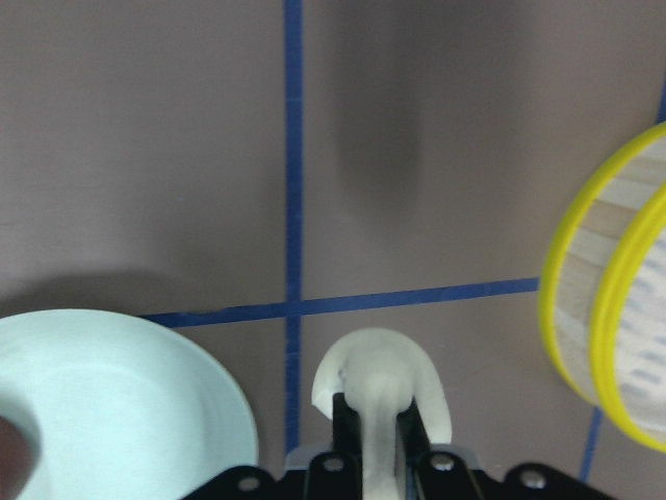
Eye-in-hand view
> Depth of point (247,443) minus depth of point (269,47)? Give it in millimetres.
Approximately 46mm.
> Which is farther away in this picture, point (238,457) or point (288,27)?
Point (238,457).
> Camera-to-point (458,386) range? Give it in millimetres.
Approximately 356mm.
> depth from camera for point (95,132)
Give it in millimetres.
Approximately 253mm.
